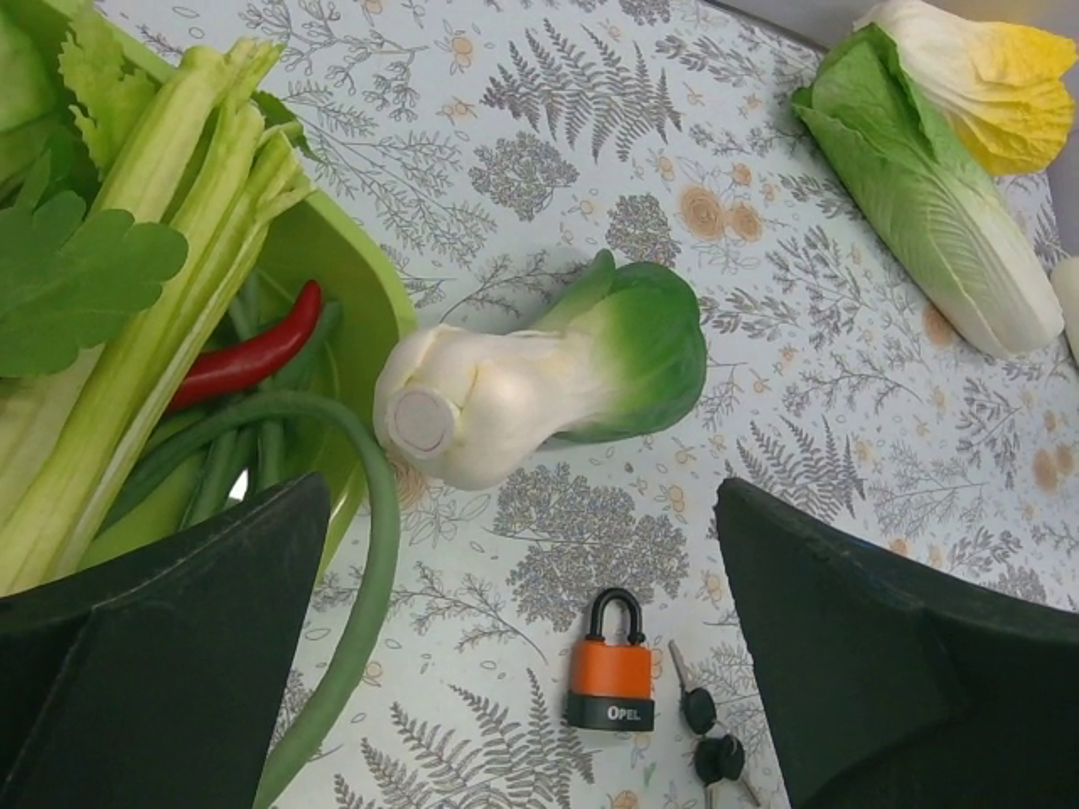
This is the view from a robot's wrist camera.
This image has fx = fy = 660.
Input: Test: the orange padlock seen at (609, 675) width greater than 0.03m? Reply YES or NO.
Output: YES
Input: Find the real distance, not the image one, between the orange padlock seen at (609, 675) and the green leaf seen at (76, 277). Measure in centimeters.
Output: 28.9cm
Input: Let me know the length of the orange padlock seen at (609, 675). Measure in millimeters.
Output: 71mm
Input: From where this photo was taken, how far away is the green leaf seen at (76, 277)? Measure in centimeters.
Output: 18.6cm
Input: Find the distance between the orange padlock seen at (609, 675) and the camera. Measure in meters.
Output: 0.341m
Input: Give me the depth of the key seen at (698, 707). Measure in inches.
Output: 15.0in
